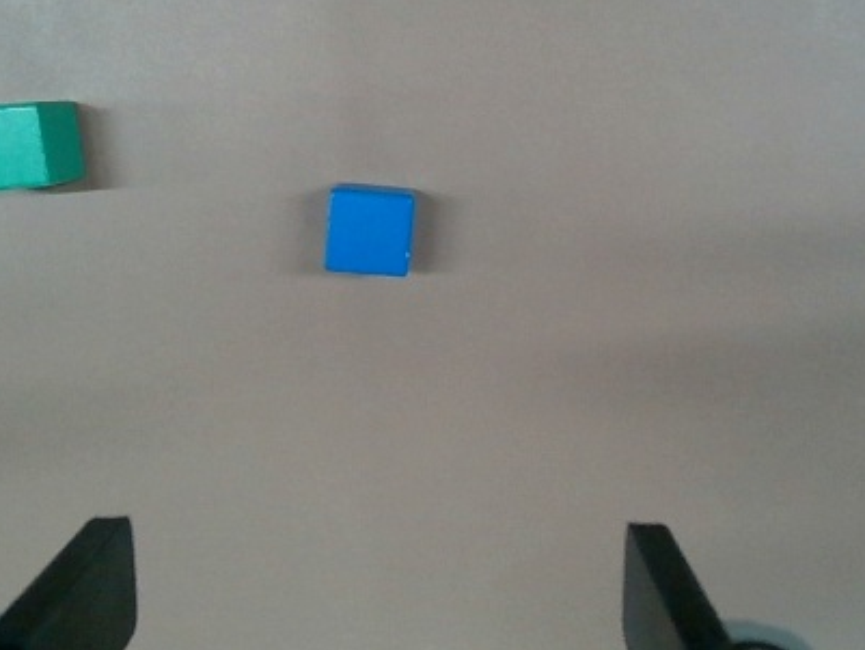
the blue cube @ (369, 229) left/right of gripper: Left.
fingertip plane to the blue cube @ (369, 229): 0.337 m.
